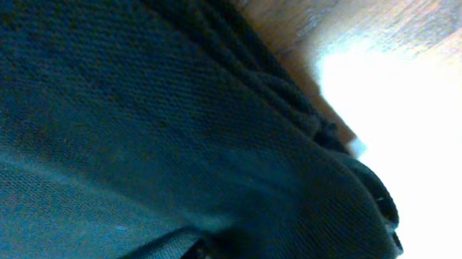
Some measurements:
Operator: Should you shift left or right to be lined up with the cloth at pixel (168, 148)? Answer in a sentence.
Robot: To line up with the cloth at pixel (168, 148), the gripper must shift left.
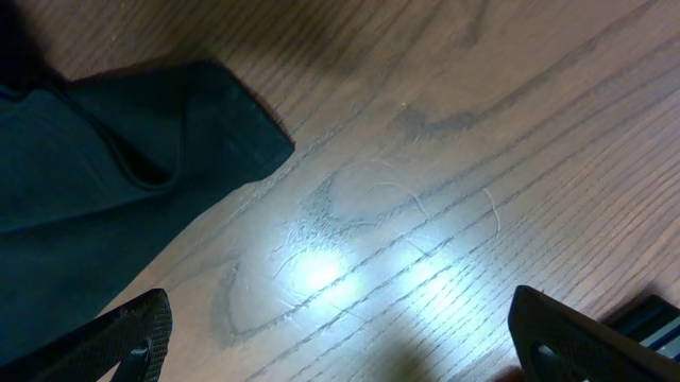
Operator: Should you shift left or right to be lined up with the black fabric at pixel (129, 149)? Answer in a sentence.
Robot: To line up with the black fabric at pixel (129, 149), the gripper must shift left.
